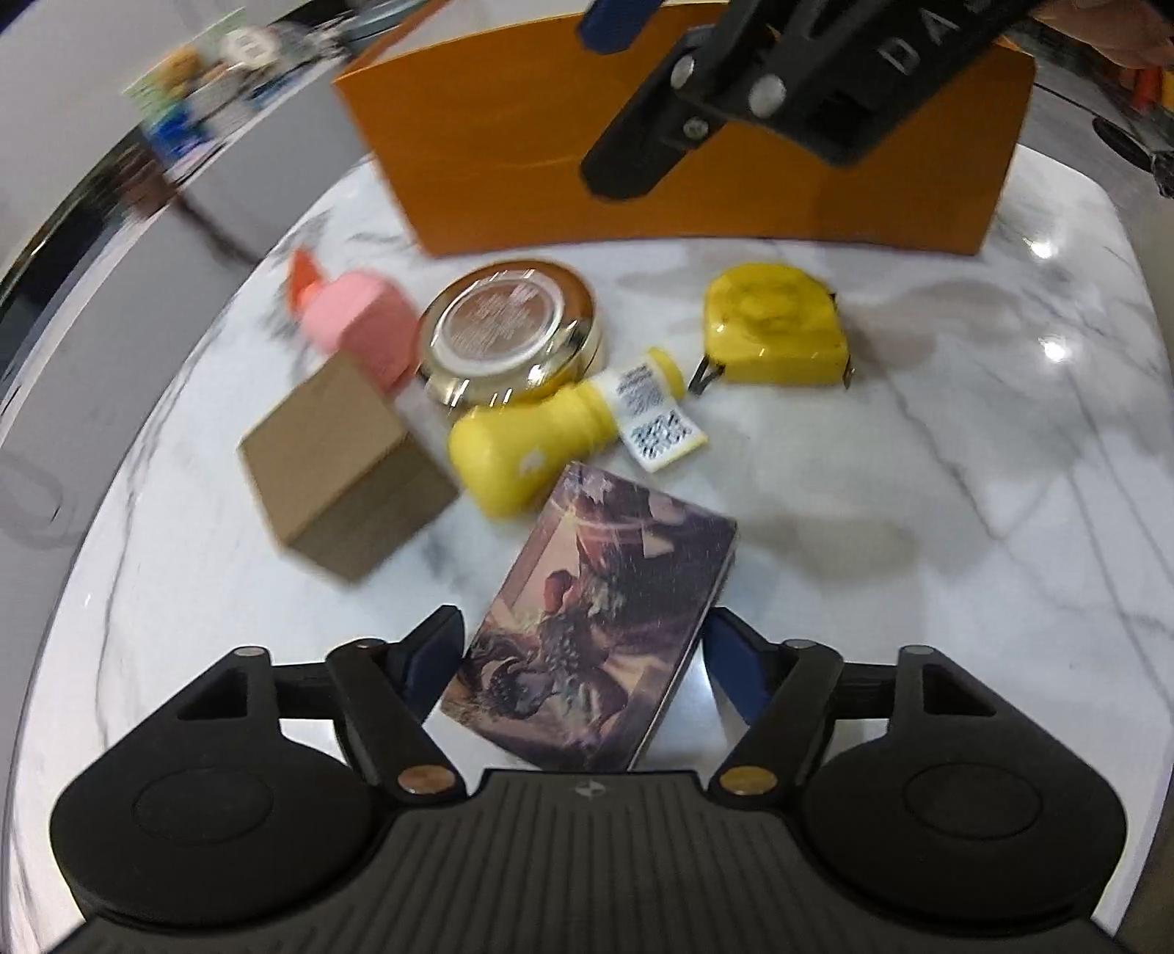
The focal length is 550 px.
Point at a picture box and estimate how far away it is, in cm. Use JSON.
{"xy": [594, 624], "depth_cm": 13.1}
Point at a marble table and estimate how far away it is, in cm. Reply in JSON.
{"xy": [917, 514], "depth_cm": 15.4}
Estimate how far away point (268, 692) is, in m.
0.073
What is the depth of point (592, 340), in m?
0.186
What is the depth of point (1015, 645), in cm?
12.8
